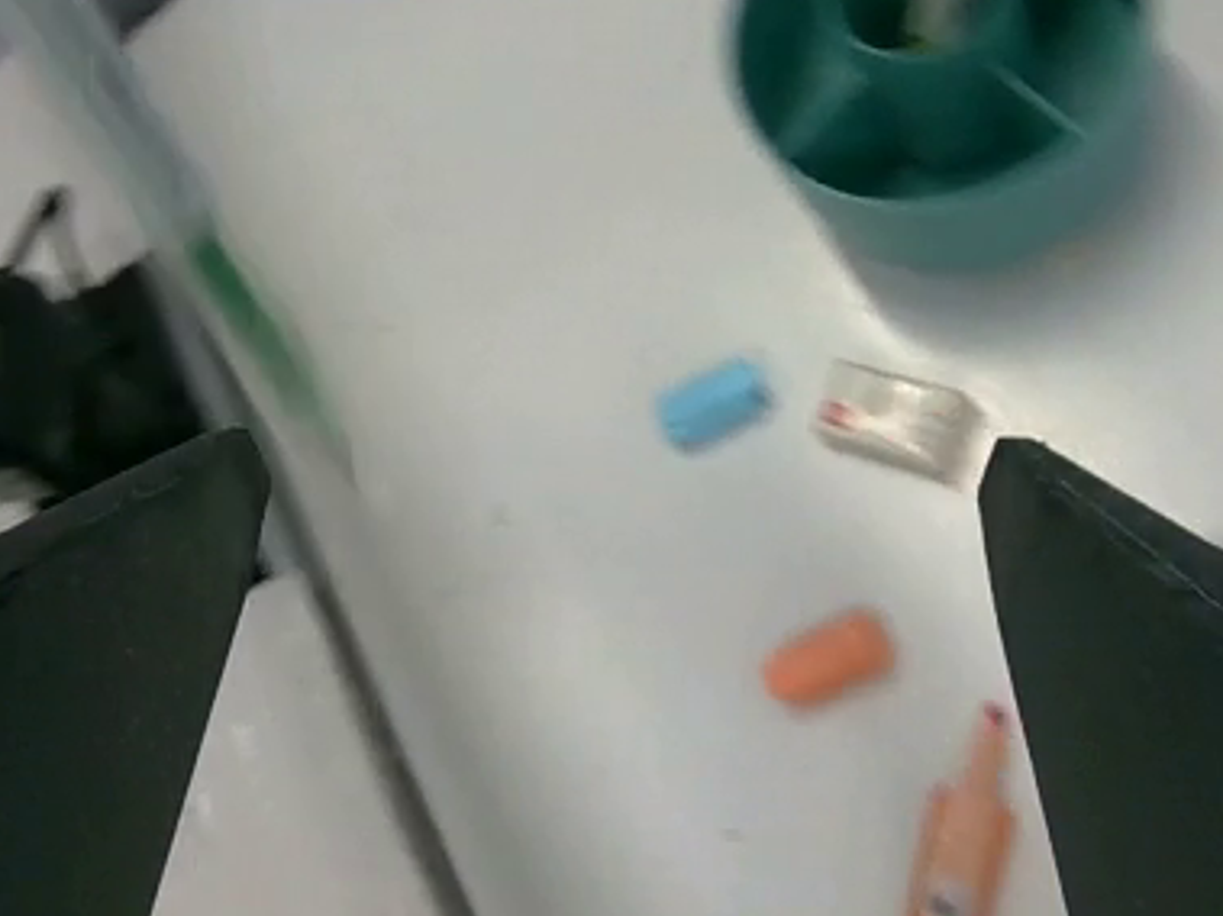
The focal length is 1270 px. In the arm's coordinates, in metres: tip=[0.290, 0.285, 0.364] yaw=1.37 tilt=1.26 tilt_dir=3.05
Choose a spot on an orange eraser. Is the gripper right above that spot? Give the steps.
Orange eraser: at (847, 649)
Where the gripper would land: (982, 690)
Offset right in the picture ≈ -0.046 m
Offset up in the picture ≈ 0.015 m
Picture right, in the arm's axes = (cos(yaw), sin(yaw)) = (cos(1.37), sin(1.37)) = (0.199, 0.980)
Picture up, in the arm's axes = (-sin(yaw), cos(yaw)) = (-0.980, 0.199)
Move = offset right · picture right + offset up · picture up = -0.046 · (0.199, 0.980) + 0.015 · (-0.980, 0.199) = (-0.024, -0.042) m
Target = tip + move = (0.290, 0.285) + (-0.024, -0.042) = (0.266, 0.243) m
Distance to move = √((-0.024)² + (-0.042)²) = 0.048 m
Lined up (within 0.02 m)? 0.048 ≥ 0.02, so no
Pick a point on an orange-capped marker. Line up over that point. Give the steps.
Orange-capped marker: at (969, 827)
Where the gripper would land: (982, 690)
Offset right in the picture ≈ -0.007 m
Offset up in the picture ≈ -0.045 m
Picture right, in the arm's axes = (cos(yaw), sin(yaw)) = (cos(1.37), sin(1.37)) = (0.199, 0.980)
Picture up, in the arm's axes = (-sin(yaw), cos(yaw)) = (-0.980, 0.199)
Move = offset right · picture right + offset up · picture up = -0.007 · (0.199, 0.980) + (-0.045) · (-0.980, 0.199) = (0.043, -0.016) m
Target = tip + move = (0.290, 0.285) + (0.043, -0.016) = (0.333, 0.269) m
Distance to move = √(0.043² + (-0.016)²) = 0.046 m
Lined up before moving (within 0.02 m)? 0.046 ≥ 0.02, so no
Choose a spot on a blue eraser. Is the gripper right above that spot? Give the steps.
Blue eraser: at (717, 401)
Where the gripper would land: (982, 690)
Offset right in the picture ≈ -0.094 m
Offset up in the picture ≈ 0.114 m
Picture right, in the arm's axes = (cos(yaw), sin(yaw)) = (cos(1.37), sin(1.37)) = (0.199, 0.980)
Picture up, in the arm's axes = (-sin(yaw), cos(yaw)) = (-0.980, 0.199)
Move = offset right · picture right + offset up · picture up = -0.094 · (0.199, 0.980) + 0.114 · (-0.980, 0.199) = (-0.130, -0.069) m
Target = tip + move = (0.290, 0.285) + (-0.130, -0.069) = (0.160, 0.216) m
Distance to move = √((-0.130)² + (-0.069)²) = 0.147 m
Lined up (within 0.02 m)? 0.147 ≥ 0.02, so no
